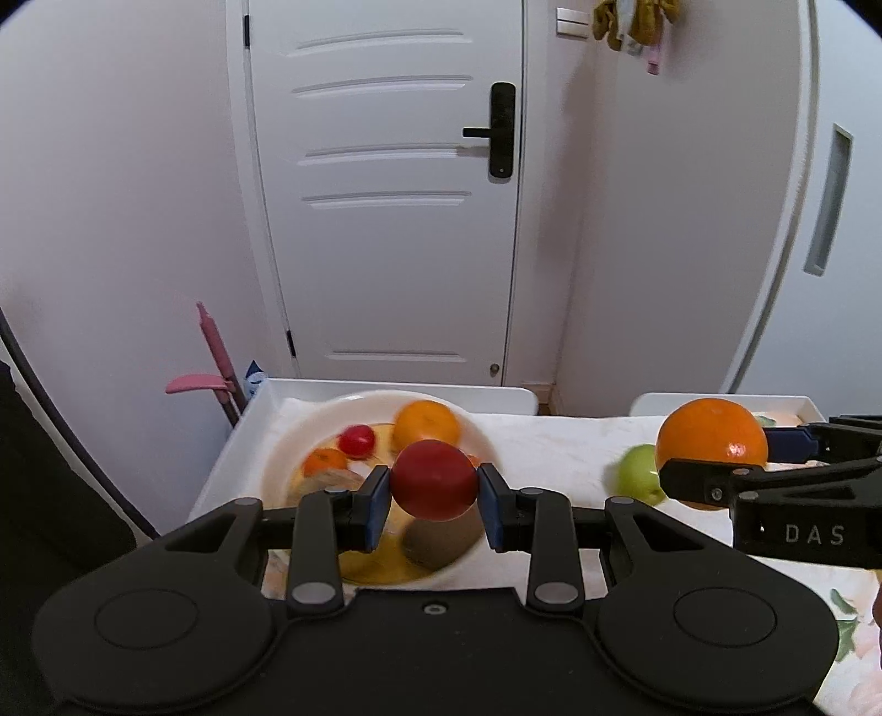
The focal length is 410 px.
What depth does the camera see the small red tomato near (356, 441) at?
Depth: 344mm.
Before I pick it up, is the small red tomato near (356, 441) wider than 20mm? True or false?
true
